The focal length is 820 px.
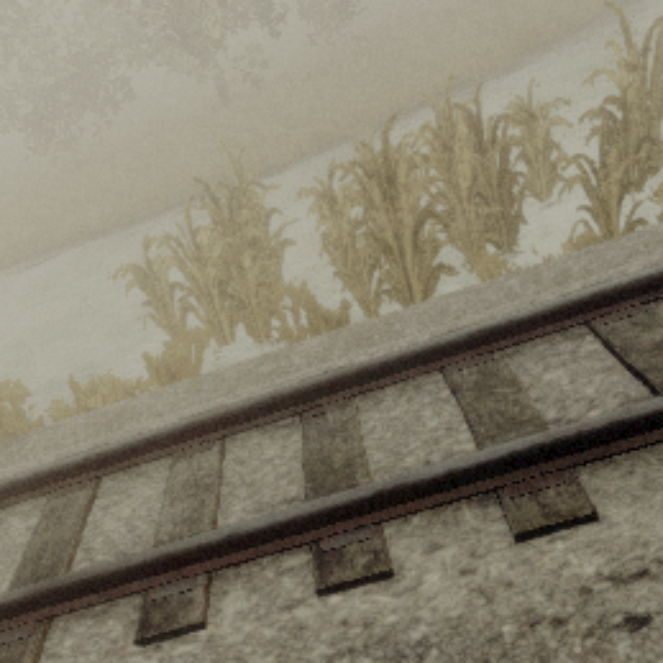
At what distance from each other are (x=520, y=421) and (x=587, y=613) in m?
1.45

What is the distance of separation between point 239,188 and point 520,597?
753 cm

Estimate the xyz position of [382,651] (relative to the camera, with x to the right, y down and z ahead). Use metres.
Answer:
(0.23, 1.46, 3.57)

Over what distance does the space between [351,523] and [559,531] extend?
3.46ft

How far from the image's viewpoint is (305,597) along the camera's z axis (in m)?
3.95

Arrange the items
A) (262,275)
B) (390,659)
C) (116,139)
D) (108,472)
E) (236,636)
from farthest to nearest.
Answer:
(116,139), (262,275), (108,472), (236,636), (390,659)

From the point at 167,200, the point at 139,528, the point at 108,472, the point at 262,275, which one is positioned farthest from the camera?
the point at 167,200

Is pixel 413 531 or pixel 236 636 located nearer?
pixel 236 636

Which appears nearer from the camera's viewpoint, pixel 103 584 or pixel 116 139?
pixel 103 584

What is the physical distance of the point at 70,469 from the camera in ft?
19.1

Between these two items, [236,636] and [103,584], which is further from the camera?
[103,584]

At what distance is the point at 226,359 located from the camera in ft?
31.6

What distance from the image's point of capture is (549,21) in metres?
21.7

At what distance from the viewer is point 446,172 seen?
9027 millimetres

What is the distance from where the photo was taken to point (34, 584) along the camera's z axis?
14.4ft

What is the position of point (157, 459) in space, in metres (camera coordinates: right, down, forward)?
(-1.26, 0.94, 5.76)

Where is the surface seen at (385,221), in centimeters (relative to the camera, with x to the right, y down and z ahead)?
(48, -99, 814)

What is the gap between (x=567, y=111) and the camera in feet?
49.1

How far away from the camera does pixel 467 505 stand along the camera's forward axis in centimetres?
427

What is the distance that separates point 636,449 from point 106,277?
12691mm

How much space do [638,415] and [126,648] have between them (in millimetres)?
2846

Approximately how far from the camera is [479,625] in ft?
11.6
